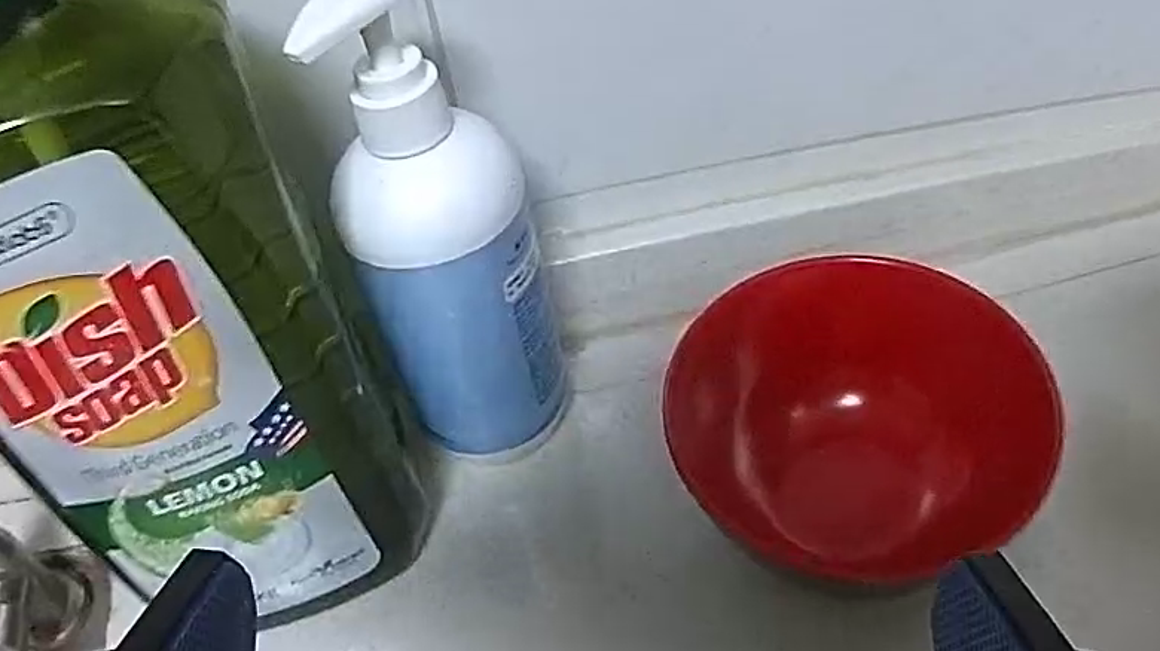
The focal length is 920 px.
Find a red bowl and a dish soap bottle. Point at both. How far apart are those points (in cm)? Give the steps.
Red bowl: at (864, 422), depth: about 31.1 cm
Dish soap bottle: at (70, 207), depth: about 16.9 cm
Difference in the image plane: about 21.4 cm
Depth difference = 31.1 - 16.9 = 14.2 cm
Distance = sqrt(difference in the image plane^2 + depth difference^2) = sqrt(21.4^2 + 14.2^2) = 25.7 cm
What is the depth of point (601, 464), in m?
0.34
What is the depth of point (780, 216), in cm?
35.8
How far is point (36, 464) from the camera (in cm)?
21.0
